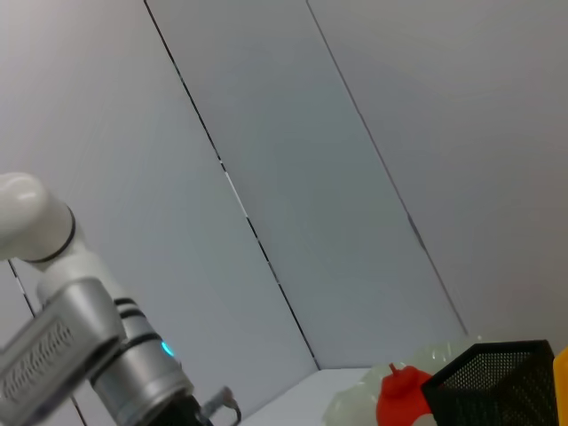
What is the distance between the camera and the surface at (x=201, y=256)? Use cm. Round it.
98 centimetres

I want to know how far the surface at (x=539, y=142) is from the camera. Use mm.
525 millimetres

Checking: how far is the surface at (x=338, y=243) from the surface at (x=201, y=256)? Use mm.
278 millimetres

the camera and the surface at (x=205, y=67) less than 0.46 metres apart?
No

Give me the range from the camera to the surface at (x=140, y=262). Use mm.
930 millimetres

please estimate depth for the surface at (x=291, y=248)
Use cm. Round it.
96 centimetres

